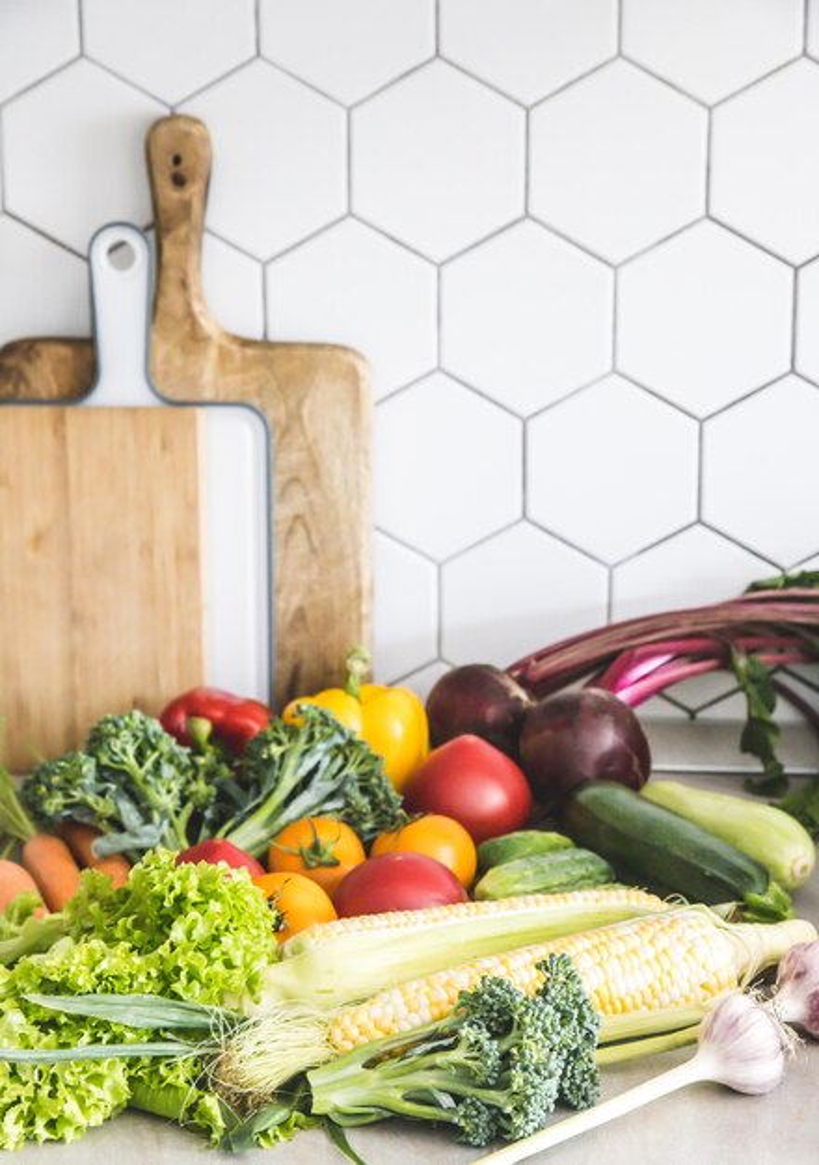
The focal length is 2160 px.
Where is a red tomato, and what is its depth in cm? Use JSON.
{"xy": [397, 886], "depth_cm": 99.9}
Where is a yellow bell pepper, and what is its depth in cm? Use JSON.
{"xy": [376, 717], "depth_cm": 121.4}
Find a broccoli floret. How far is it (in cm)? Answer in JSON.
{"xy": [475, 1063], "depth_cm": 85.3}
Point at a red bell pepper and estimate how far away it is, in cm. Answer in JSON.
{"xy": [214, 719], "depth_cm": 120.0}
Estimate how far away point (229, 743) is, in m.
1.20
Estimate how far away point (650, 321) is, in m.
1.28
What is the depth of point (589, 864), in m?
1.06
